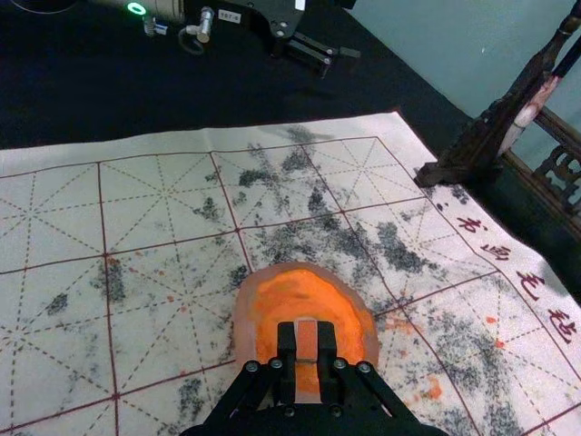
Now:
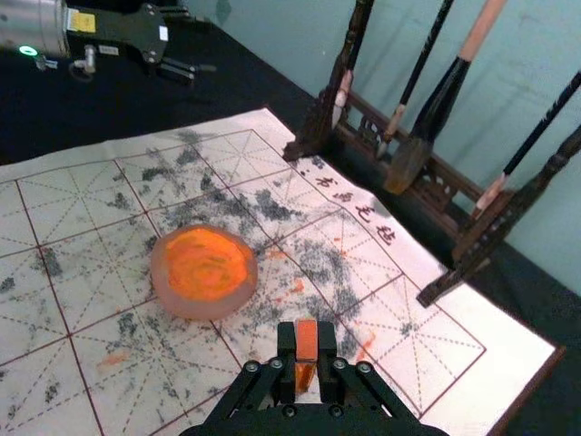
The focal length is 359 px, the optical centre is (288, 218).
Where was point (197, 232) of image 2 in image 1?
[301, 274]
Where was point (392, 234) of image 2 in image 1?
[572, 326]
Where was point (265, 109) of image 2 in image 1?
[395, 113]
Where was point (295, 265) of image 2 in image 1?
[429, 351]
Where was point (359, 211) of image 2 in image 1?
[523, 279]
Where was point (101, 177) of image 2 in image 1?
[192, 173]
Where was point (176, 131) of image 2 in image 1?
[286, 126]
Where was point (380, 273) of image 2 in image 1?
[556, 390]
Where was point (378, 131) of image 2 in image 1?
[579, 171]
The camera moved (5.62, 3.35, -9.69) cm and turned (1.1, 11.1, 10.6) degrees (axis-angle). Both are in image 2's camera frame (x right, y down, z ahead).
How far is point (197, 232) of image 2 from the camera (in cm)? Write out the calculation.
In image 1: (301, 274)
Lens distortion: small
With the camera's turn undone = (301, 274) rotated by (-1.1, -11.1, -10.6) degrees = (242, 285)
Parallax in y = 285 - 232 = 53 px
Pixels from centre = 285 - 218 = 67 px
Depth = (focal length · move down - pixels from centre · move ahead) / parallax = (359 · 3.35 - 67 · (-9.69)) / 53 = (1202.65 - (-649.23)) / 53 = 1851.88 / 53 = 34.9 cm
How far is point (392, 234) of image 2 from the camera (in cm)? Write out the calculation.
In image 1: (572, 326)
Lens distortion: small
With the camera's turn undone = (572, 326) rotated by (-1.1, -11.1, -10.6) degrees = (487, 278)
Parallax in x = 487 - 392 = 95 px
Pixels from centre = 487 - 288 = 199 px
Depth = (focal length · move right - pixels from centre · move ahead) / parallax = (359 · 5.62 - 199 · (-9.69)) / 95 = (2017.58 - (-1928.31)) / 95 = 3945.89 / 95 = 41.5 cm
